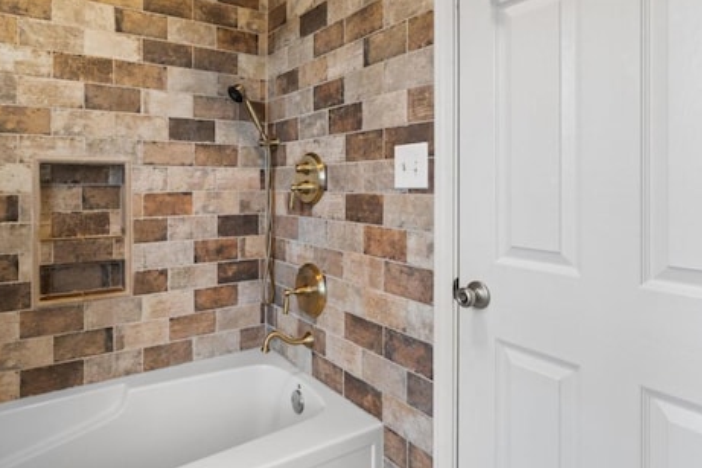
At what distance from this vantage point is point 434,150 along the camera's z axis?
4.04ft

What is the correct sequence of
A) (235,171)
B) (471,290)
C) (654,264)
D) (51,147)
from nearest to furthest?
(654,264) → (471,290) → (51,147) → (235,171)

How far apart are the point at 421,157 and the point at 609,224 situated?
1.67 feet

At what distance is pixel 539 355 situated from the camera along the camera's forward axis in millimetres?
1070

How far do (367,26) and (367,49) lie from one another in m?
0.08

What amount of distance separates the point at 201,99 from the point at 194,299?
876mm

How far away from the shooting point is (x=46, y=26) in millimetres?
1510

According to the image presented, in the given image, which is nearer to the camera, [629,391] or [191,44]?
[629,391]

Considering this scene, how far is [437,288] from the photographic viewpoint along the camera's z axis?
4.08 ft

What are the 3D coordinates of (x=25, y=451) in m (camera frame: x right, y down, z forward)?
(-1.14, 0.76, 1.51)

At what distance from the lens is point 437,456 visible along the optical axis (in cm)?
128

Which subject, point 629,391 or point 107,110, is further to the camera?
point 107,110

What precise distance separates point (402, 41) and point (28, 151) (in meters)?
1.37

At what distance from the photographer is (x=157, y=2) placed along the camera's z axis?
1.73 m

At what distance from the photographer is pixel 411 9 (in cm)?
128

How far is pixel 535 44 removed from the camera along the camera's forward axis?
1.03 m

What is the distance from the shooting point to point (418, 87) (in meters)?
1.28

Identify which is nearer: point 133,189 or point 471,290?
point 471,290

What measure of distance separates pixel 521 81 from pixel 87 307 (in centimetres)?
169

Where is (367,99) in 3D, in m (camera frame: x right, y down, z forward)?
(0.05, -0.44, 1.45)

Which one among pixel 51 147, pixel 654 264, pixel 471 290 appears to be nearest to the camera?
pixel 654 264

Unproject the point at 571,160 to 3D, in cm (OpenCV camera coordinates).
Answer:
(46, -16, 98)

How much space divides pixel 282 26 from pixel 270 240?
96 centimetres
